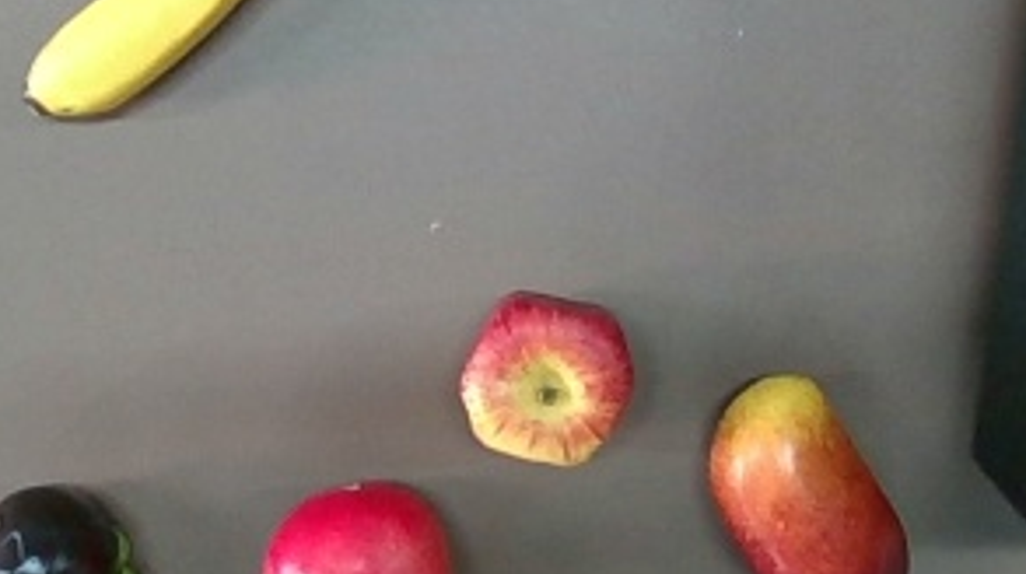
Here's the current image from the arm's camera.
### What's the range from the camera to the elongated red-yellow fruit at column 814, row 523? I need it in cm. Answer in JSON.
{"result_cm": 53.0}

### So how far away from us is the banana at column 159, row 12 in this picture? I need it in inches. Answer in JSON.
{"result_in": 19.7}

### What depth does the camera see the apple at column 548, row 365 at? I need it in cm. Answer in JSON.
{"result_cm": 51.0}

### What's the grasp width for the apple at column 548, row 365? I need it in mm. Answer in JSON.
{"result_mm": 63}

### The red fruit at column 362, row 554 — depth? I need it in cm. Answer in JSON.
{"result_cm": 52.5}

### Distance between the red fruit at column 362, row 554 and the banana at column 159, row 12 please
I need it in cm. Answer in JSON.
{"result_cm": 21.7}

